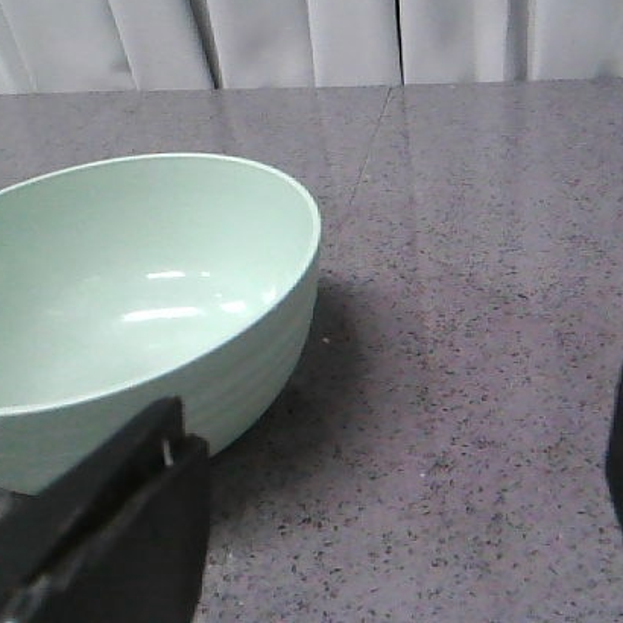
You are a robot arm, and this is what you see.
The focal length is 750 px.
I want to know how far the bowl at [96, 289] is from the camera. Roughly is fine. about 41cm
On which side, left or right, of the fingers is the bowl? left
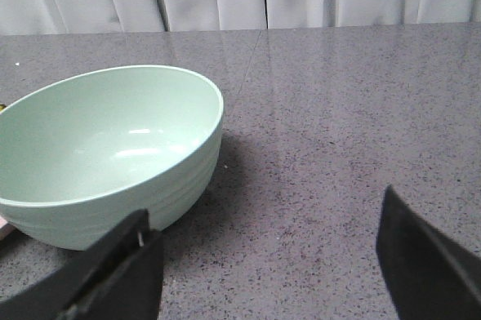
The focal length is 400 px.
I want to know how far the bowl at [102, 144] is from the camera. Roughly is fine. about 41cm
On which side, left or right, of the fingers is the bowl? left
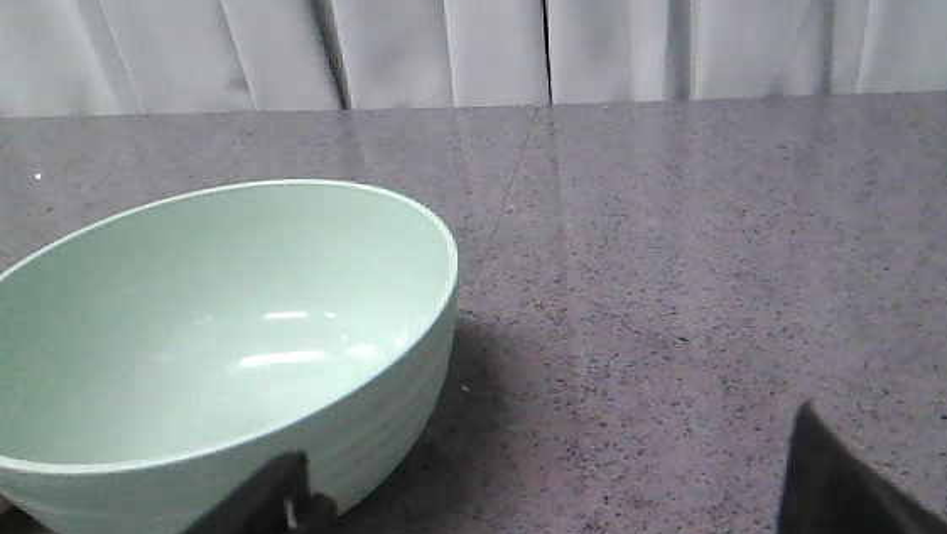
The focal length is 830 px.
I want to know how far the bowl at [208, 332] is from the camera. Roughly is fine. about 41cm
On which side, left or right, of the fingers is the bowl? left
